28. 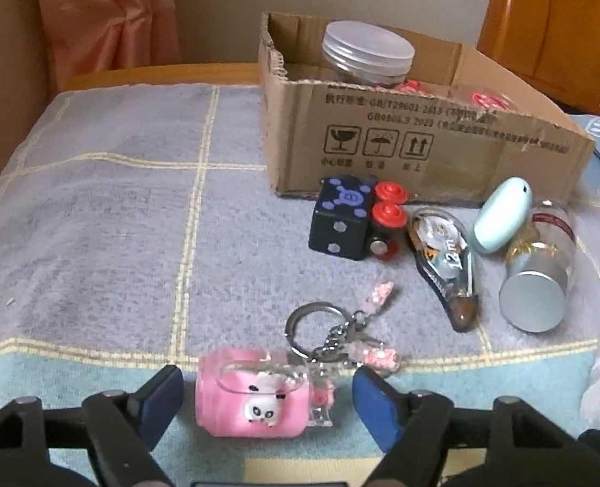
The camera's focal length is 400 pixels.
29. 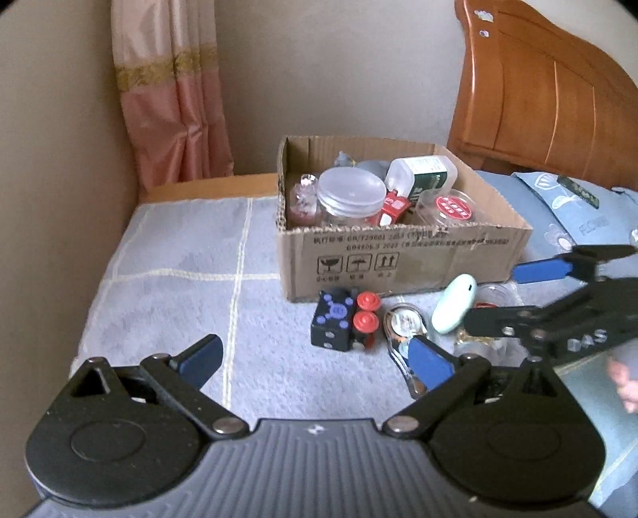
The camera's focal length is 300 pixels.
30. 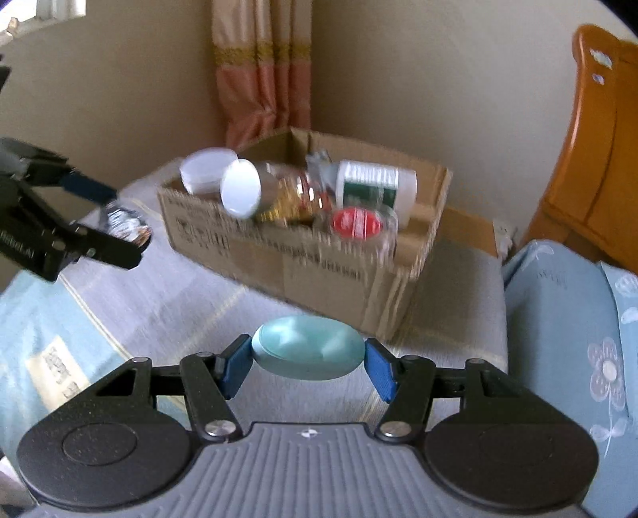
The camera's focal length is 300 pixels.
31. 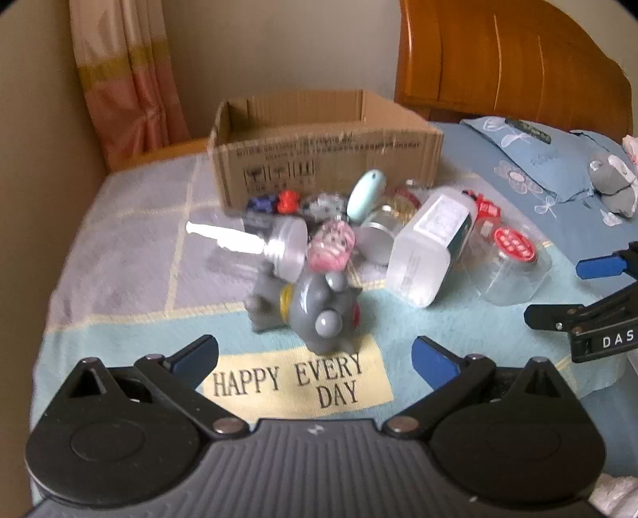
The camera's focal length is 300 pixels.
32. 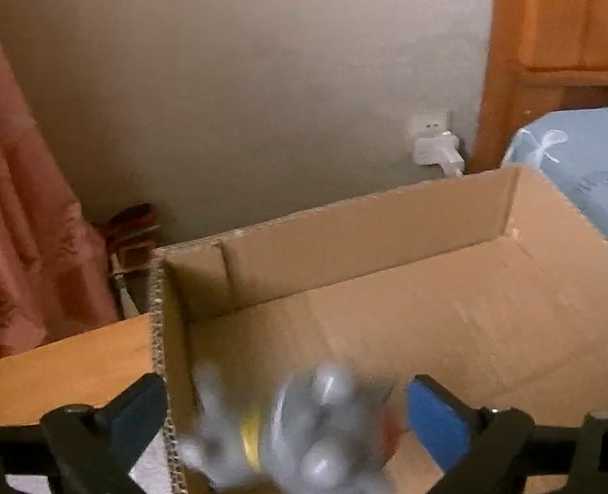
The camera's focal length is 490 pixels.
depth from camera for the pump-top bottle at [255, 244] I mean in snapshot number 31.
213 mm.
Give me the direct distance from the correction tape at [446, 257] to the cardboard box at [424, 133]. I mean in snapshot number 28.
75 mm.
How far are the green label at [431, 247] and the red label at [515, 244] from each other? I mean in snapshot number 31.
106 mm.
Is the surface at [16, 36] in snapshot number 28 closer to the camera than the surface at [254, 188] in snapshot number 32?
Yes.
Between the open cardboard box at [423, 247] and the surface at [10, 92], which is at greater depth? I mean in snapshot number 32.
The surface at [10, 92].
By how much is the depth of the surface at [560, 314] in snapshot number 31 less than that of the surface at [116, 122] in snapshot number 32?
592 mm.
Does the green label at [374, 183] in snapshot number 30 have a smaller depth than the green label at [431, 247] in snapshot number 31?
No.
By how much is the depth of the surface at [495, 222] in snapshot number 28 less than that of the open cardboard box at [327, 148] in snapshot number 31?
56 mm.
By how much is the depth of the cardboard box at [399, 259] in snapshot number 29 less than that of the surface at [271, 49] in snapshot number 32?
480 mm.
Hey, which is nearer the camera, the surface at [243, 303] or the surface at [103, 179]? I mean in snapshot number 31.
The surface at [243, 303].
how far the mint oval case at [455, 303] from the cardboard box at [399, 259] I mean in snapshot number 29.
60 mm.
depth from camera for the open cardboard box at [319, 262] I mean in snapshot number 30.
211 mm.
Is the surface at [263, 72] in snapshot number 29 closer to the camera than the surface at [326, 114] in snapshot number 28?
No.
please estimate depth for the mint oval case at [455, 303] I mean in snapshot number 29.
217 mm.
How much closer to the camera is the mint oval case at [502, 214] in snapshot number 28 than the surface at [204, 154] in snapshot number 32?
608 mm.
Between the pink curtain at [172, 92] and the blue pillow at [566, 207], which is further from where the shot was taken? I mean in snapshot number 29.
The blue pillow.
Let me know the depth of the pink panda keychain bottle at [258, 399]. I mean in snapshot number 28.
123 mm.
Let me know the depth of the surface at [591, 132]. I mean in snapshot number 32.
632 mm.
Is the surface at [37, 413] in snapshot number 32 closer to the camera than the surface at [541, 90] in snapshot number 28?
Yes.
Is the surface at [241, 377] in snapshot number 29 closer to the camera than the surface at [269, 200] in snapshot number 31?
Yes.
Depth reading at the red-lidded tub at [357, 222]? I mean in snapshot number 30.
260 mm.
